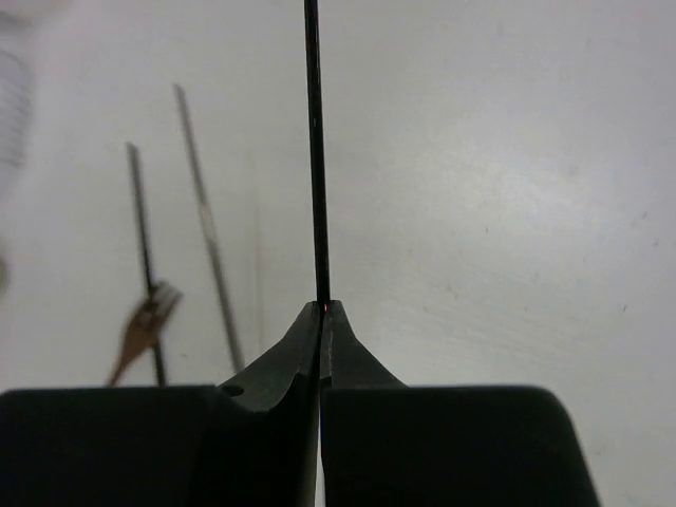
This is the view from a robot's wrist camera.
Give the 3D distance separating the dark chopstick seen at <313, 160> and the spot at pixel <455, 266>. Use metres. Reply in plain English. From the dark chopstick seen at <313, 160> to the spot at pixel <455, 266> it is 0.117 m.
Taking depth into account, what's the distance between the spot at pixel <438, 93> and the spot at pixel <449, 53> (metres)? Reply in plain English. In the real scene, the spot at pixel <438, 93> and the spot at pixel <449, 53> are separated by 0.025 m, point to point.
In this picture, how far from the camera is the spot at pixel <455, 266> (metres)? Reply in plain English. The estimated depth of the spot at pixel <455, 266> from the camera is 0.273 m.
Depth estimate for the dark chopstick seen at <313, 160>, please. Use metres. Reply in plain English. The dark chopstick seen at <313, 160> sits 0.275 m from the camera.
